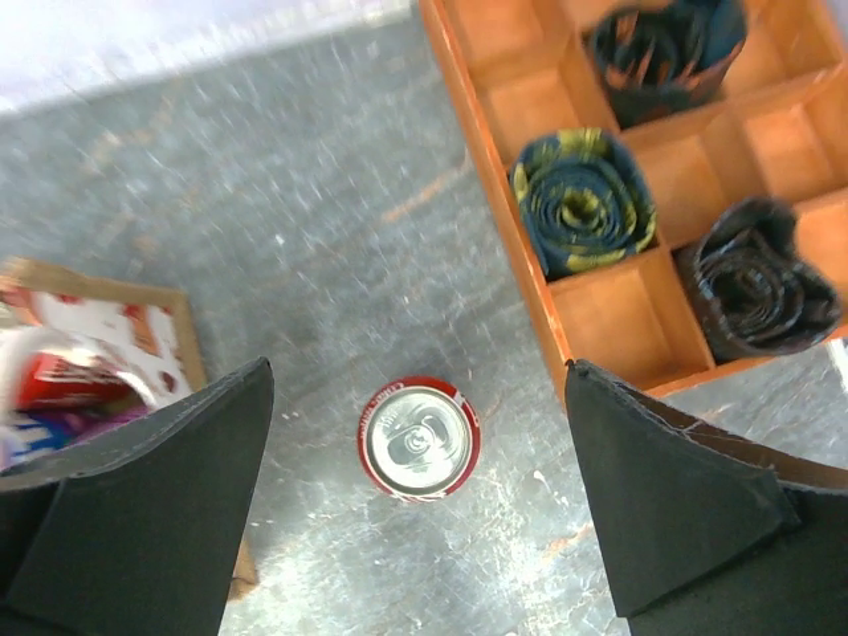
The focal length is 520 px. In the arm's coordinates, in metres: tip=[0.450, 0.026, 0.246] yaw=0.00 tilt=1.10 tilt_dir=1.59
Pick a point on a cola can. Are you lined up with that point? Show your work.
Cola can: at (419, 427)
Going straight down, the gripper lands at: (426, 400)
Gap right in the image: about -0.003 m
Gap up in the image: about -0.014 m
Image right, in the arm's axes = (cos(yaw), sin(yaw)) = (cos(0.00), sin(0.00)) = (1.000, 0.000)
Image up, in the arm's axes = (-sin(yaw), cos(yaw)) = (0.000, 1.000)
Move = gap right * image right + gap up * image up = -0.003 * (1.000, 0.000) + (-0.014) * (0.000, 1.000) = (-0.003, -0.014) m
Target = tip + move = (0.450, 0.026) + (-0.003, -0.014) = (0.447, 0.012) m
Length of the move = sqrt((-0.003)^2 + (-0.014)^2) = 0.014 m
Lined up (within 0.02 m)? 0.014 < 0.02, so yes
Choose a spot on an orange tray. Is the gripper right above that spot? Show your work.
Orange tray: at (513, 60)
Going straight down, the gripper lands at: (426, 400)
Gap right in the image: about 0.062 m
Gap up in the image: about 0.248 m
Image right, in the arm's axes = (cos(yaw), sin(yaw)) = (cos(0.00), sin(0.00)) = (1.000, 0.000)
Image up, in the arm's axes = (-sin(yaw), cos(yaw)) = (0.000, 1.000)
Move = gap right * image right + gap up * image up = 0.062 * (1.000, 0.000) + 0.248 * (0.000, 1.000) = (0.062, 0.248) m
Target = tip + move = (0.450, 0.026) + (0.062, 0.248) = (0.512, 0.274) m
Length of the move = sqrt(0.062^2 + 0.248^2) = 0.256 m
Lined up (within 0.02 m)? 0.256 >= 0.02, so no
